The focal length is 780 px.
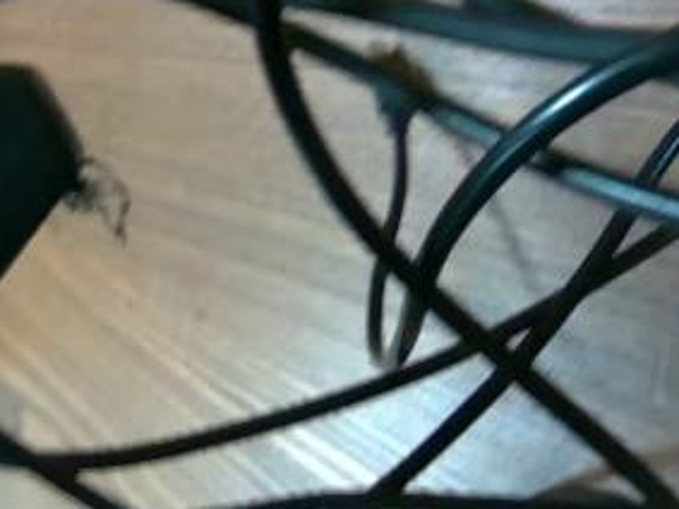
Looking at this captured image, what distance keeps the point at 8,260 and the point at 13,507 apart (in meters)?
0.444

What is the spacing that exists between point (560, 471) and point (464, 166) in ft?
0.255

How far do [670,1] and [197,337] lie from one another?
19.0cm

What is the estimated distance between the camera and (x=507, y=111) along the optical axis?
0.192 m

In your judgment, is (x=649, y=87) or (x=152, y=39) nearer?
(x=649, y=87)

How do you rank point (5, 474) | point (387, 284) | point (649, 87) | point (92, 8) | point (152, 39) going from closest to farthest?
point (649, 87) → point (387, 284) → point (152, 39) → point (92, 8) → point (5, 474)

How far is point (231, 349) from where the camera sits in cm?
28.0

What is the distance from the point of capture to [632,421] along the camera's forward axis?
184mm

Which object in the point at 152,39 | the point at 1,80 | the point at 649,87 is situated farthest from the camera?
the point at 152,39

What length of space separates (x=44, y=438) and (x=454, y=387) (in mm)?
285

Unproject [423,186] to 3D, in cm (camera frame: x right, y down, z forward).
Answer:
(2.1, -1.8, 21.1)

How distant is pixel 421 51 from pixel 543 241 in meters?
0.057

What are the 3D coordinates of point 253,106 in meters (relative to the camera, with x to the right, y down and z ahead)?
(-0.028, -0.047, 0.251)

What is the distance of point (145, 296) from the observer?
1.025 feet

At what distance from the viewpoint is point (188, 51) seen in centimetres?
26.8

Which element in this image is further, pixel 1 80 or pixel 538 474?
pixel 538 474

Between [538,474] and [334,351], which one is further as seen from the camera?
[334,351]

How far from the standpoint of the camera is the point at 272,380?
0.266 m

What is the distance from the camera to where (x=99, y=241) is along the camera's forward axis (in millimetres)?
332

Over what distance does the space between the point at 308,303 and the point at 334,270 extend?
1.7 cm

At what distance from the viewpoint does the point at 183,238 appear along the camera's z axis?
288mm

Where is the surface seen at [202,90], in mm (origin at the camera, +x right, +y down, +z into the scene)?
(-47, -56, 266)

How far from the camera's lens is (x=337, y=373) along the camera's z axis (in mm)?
244
